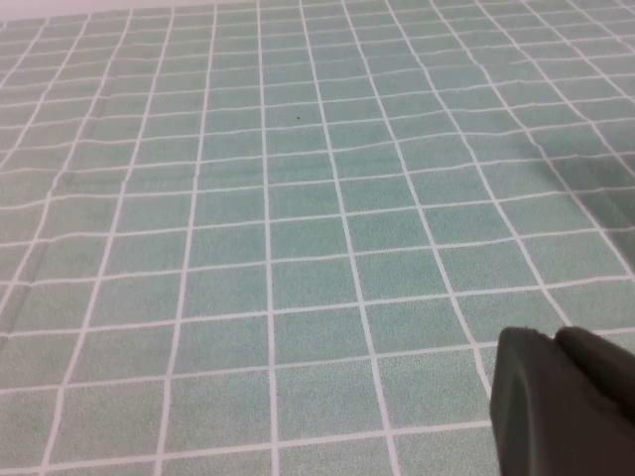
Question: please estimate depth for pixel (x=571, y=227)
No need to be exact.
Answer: Roughly 35 centimetres.

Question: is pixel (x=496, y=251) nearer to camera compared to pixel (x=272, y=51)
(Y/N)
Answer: Y

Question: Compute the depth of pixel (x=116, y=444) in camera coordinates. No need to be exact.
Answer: It's 26 centimetres away.

